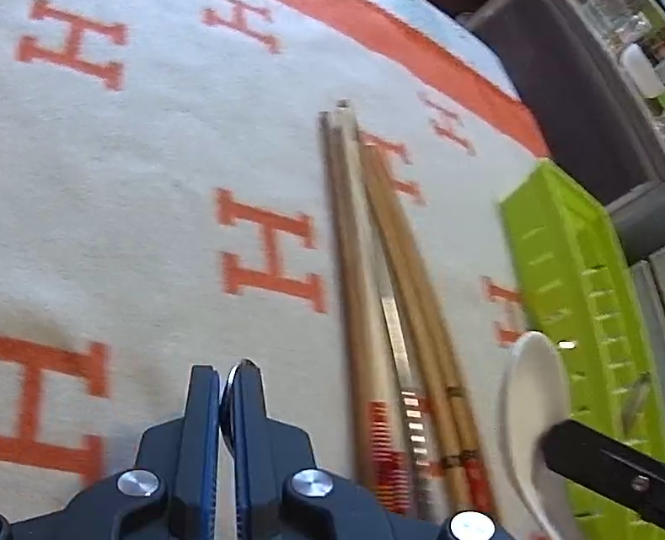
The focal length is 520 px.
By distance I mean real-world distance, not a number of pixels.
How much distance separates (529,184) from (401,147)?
4.15 inches

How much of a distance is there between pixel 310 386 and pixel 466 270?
142 millimetres

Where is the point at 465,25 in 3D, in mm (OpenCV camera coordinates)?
(327, -545, 1072)

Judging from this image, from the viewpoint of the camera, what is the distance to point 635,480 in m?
0.142

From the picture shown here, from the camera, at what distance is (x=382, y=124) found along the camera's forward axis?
304 mm

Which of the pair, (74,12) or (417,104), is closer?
(74,12)

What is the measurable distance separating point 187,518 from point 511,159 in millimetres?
416

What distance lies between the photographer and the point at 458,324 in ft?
0.872

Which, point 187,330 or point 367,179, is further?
point 367,179

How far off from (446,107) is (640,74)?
687 mm

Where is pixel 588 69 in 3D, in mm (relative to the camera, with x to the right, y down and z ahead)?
(491, -351, 826)

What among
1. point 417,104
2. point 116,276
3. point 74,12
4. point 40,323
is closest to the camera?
point 40,323

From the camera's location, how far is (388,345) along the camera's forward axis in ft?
0.724

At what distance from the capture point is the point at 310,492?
81mm

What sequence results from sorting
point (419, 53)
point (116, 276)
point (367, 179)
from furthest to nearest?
point (419, 53)
point (367, 179)
point (116, 276)

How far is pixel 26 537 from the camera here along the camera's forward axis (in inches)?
2.49

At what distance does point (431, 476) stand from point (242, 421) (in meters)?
0.137

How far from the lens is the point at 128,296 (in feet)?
0.508

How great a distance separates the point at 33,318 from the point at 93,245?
0.108ft

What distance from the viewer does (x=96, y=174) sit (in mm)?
165

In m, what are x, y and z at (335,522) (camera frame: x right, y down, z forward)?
(0.002, 0.039, 0.074)

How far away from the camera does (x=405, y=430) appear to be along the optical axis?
0.679 ft
